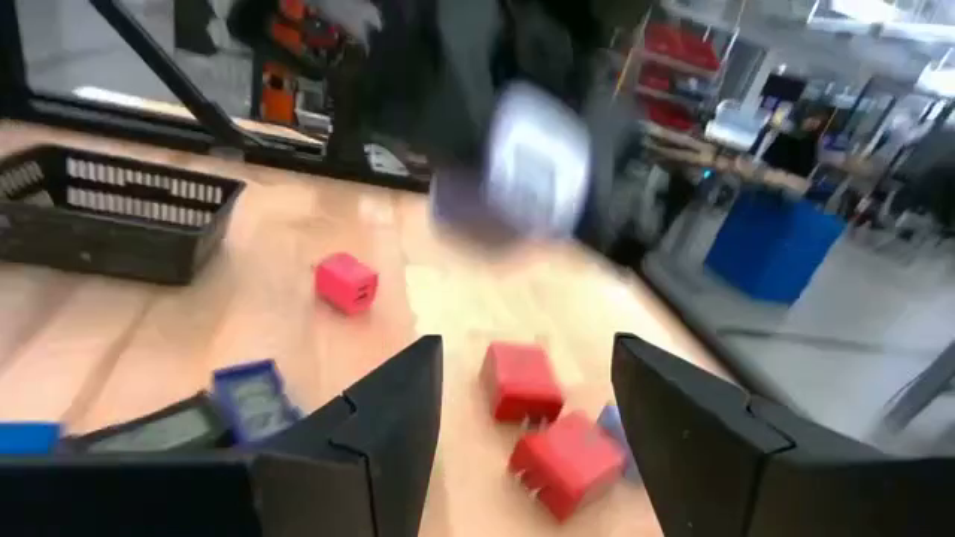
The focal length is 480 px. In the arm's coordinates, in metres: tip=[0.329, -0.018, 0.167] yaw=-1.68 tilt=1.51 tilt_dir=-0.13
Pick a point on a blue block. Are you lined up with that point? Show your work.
Blue block: pixel (27, 439)
Spot straight below the gripper: below the image
Offset right in the image ≈ -0.184 m
Offset up in the image ≈ 0.073 m
Image right, in the arm's axes = (cos(yaw), sin(yaw)) = (cos(-1.68), sin(-1.68)) = (-0.109, -0.994)
Image up, in the arm's axes = (-sin(yaw), cos(yaw)) = (0.994, -0.109)
Move = offset right × image right + offset up × image up = -0.184 × (-0.109, -0.994) + 0.073 × (0.994, -0.109) = (0.093, 0.175) m
Goal = tip + move = (0.329, -0.018) + (0.093, 0.175) = (0.422, 0.157) m
Length of the move = √(0.093² + 0.175²) = 0.198 m
Lined up (within 0.02 m)? 0.198 ≥ 0.02, so no
